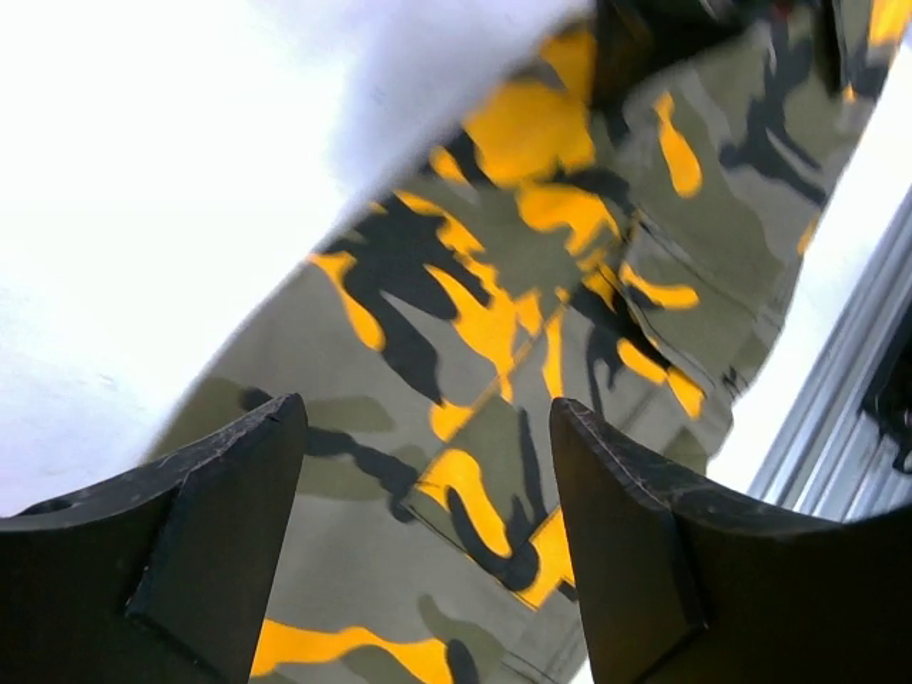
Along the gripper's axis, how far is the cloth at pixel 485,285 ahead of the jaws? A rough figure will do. 0.12 meters.
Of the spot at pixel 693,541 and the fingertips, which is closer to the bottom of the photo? The spot at pixel 693,541.
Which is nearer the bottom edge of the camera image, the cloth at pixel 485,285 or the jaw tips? The jaw tips.
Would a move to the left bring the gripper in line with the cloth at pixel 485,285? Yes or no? No.
